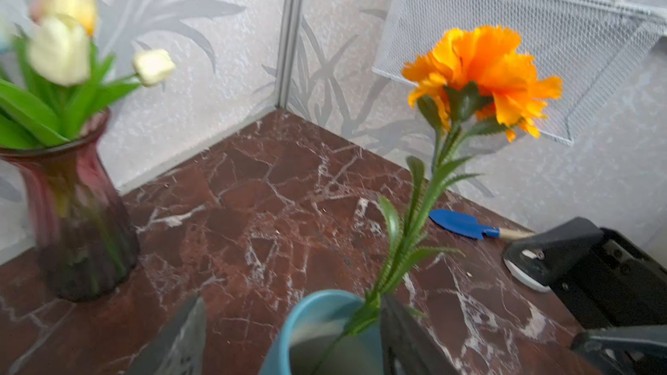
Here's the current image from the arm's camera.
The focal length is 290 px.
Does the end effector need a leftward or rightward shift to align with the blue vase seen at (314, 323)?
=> Right.
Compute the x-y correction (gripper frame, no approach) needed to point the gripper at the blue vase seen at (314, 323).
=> 15 millimetres right / 80 millimetres down.
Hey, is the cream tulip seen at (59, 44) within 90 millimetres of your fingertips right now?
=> No.
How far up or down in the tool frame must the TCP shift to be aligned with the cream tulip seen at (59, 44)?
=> 60 millimetres up.
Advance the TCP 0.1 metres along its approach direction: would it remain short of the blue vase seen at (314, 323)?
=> No.
